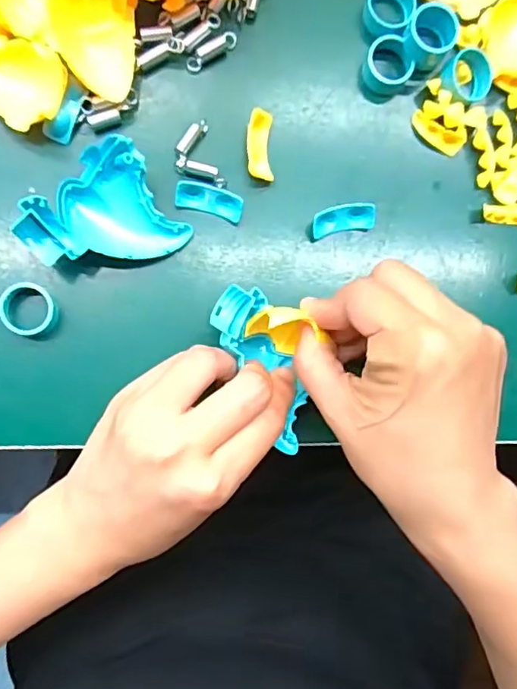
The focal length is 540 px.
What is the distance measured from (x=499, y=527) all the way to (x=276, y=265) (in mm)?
164

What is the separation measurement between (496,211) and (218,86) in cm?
16.3

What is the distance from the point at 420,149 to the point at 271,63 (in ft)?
0.300

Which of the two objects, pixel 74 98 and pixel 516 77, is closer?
pixel 74 98

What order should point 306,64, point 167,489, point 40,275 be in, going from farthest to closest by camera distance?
1. point 306,64
2. point 40,275
3. point 167,489

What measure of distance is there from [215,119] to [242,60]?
0.114 feet

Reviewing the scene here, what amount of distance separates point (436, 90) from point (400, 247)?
8.3 centimetres

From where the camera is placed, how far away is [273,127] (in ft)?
0.954

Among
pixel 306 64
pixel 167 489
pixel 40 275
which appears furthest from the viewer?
pixel 306 64

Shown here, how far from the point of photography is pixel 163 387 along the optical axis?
22.9cm

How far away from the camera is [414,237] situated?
0.298 m

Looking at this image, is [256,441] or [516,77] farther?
[516,77]

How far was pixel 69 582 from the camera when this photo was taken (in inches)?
9.78

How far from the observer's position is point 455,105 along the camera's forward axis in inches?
11.63

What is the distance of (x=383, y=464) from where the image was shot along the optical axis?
21.5 cm

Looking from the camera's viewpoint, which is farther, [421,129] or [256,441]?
[421,129]

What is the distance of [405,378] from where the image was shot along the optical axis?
199 mm

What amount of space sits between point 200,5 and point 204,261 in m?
0.127

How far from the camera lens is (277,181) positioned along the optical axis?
0.951 ft

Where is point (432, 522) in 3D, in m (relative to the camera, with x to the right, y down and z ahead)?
(0.071, 0.073, 0.212)

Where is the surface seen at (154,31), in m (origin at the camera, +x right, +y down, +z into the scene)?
(-0.052, -0.155, 0.282)

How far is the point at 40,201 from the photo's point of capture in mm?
245

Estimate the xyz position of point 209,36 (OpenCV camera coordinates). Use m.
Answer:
(-0.025, -0.155, 0.285)
